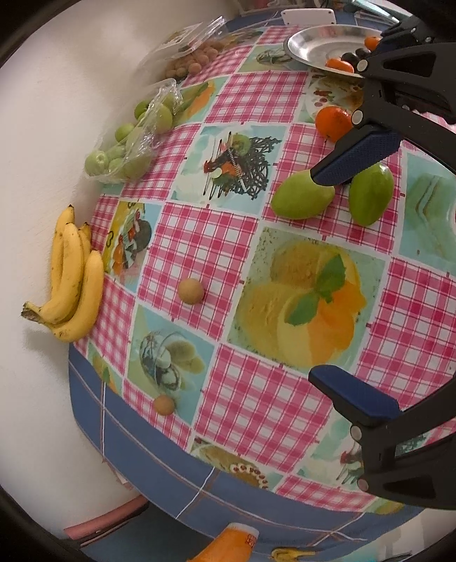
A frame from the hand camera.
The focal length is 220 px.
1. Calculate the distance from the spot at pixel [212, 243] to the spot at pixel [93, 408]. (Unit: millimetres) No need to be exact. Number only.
413
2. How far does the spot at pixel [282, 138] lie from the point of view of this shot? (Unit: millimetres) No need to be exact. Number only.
197
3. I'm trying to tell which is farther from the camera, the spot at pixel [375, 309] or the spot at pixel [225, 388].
spot at pixel [225, 388]
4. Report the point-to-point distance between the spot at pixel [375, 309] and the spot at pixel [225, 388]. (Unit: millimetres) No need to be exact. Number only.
159
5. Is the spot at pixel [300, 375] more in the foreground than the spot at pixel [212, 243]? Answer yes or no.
yes
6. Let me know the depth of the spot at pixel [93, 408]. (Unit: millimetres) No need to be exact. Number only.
291
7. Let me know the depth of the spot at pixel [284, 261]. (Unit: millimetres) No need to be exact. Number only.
187
